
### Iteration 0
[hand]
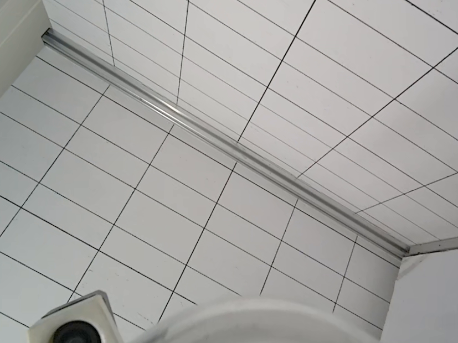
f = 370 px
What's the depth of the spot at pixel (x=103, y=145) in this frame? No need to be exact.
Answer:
It's about 32 in away.
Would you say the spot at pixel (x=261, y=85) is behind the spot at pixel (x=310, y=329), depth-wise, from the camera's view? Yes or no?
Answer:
Yes
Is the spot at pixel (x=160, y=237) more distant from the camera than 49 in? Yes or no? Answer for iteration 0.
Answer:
No

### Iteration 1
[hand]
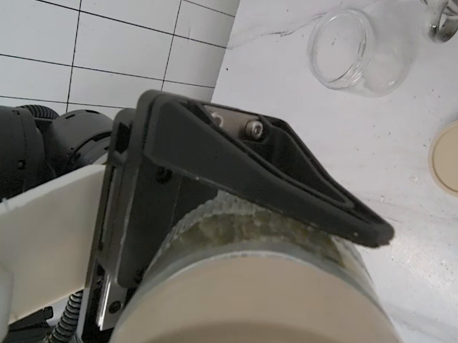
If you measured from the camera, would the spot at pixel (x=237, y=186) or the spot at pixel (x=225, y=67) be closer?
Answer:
The nearer one is the spot at pixel (x=237, y=186).
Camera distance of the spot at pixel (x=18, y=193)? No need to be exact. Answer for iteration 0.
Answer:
I'd estimate 30 in.

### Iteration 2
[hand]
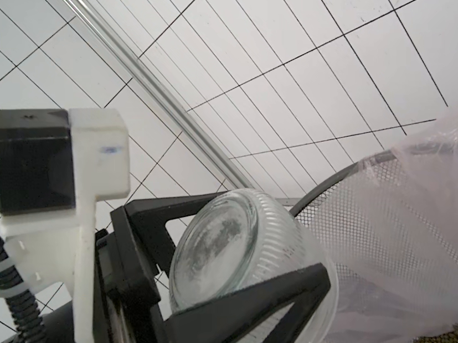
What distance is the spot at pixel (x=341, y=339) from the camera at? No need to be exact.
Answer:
The spot at pixel (x=341, y=339) sits about 14 in away.
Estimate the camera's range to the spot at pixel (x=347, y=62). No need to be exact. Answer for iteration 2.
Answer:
Roughly 21 in.
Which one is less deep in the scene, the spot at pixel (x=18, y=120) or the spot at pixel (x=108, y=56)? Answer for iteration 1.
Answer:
I'd say the spot at pixel (x=18, y=120).
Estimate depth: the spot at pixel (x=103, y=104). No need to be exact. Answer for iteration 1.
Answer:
Maybe 27 in.
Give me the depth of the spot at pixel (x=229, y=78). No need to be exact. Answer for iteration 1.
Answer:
That's 29 in.
